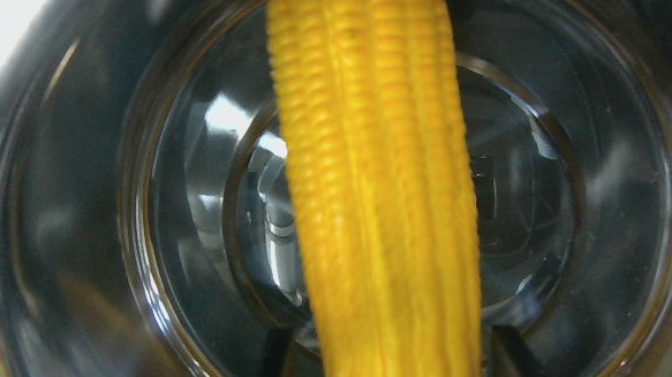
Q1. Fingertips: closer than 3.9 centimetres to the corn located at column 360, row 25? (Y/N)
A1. N.

